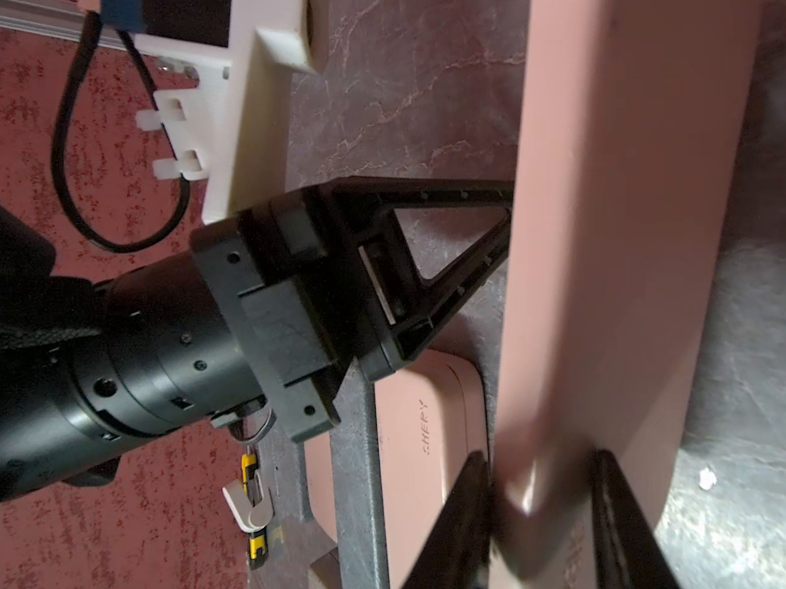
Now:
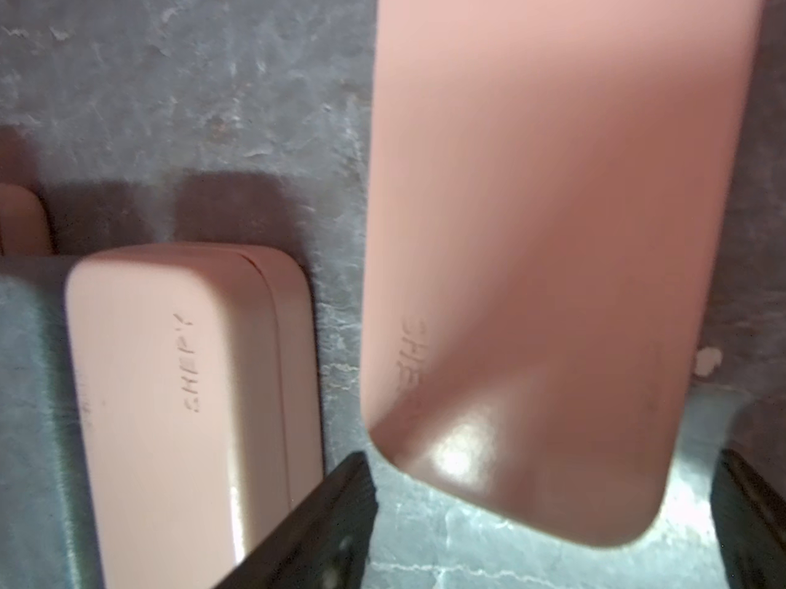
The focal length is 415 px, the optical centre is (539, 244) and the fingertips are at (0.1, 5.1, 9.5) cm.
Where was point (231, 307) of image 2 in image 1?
[443, 399]
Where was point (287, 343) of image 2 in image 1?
[470, 420]
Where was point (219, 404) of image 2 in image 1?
[438, 452]
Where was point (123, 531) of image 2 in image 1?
[395, 512]
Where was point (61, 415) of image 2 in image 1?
[370, 441]
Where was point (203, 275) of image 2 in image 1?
[431, 381]
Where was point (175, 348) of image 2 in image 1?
[419, 418]
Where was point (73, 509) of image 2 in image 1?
[374, 494]
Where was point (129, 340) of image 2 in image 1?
[400, 409]
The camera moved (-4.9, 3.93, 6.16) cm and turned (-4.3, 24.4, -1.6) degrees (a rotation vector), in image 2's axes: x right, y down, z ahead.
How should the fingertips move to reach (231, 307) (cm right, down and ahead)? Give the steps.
Same point in image 1: (443, 399)
Lens distortion: small, but non-square pixels can throw off triangulation
Depth by eye: about 11.0 cm
Right of the camera = (x - centre x) * depth / focal length = (231 - 539) * 11.0 / 415 = -8.2 cm
Down from the camera = (y - centre y) * depth / focal length = (307 - 244) * 11.0 / 415 = 1.7 cm
Offset = (right, down, depth) - fingertips = (-8.2, 1.7, 11.0) - (0.1, 5.1, 9.5) = (-8.3, -3.4, 1.5) cm
Between the fingers? no
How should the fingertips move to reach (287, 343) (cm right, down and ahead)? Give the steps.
Same point in image 1: (470, 420)
Lens distortion: small, but non-square pixels can throw off triangulation
Depth by eye: about 12.2 cm
Right of the camera: about -7.4 cm
Down from the camera: about 2.7 cm
Offset = (right, down, depth) - fingertips = (-7.4, 2.7, 12.2) - (0.1, 5.1, 9.5) = (-7.5, -2.4, 2.7) cm
Between the fingers? no
